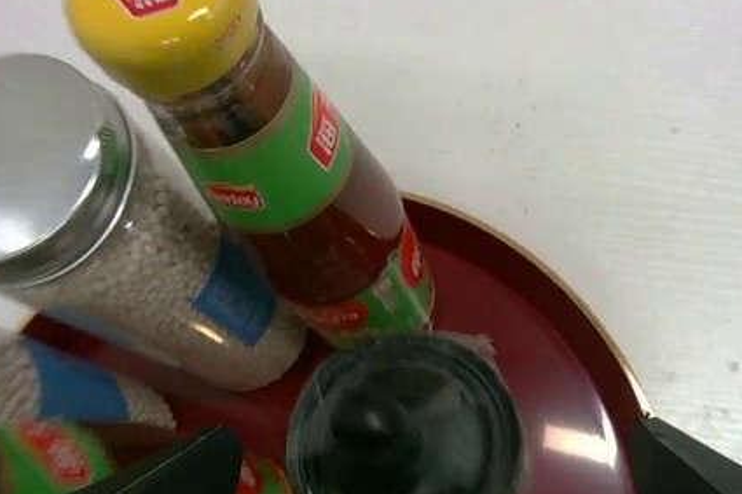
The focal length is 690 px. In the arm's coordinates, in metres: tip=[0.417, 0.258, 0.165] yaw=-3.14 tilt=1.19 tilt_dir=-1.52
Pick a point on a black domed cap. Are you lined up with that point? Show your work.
Black domed cap: pixel (404, 452)
Spot straight below the gripper: (445, 454)
Offset right in the picture ≈ -0.007 m
Offset up in the picture ≈ -0.002 m
Picture right, in the arm's axes = (cos(yaw), sin(yaw)) = (cos(-3.14), sin(-3.14)) = (-1.000, -0.002)
Picture up, in the arm's axes = (-sin(yaw), cos(yaw)) = (0.002, -1.000)
Move = offset right × picture right + offset up × picture up = -0.007 × (-1.000, -0.002) + (-0.002) × (0.002, -1.000) = (0.007, 0.002) m
Target = tip + move = (0.417, 0.258) + (0.007, 0.002) = (0.424, 0.260) m
Distance to move = √(0.007² + 0.002²) = 0.007 m
Lined up (within 0.02 m)? 0.007 < 0.02, so yes
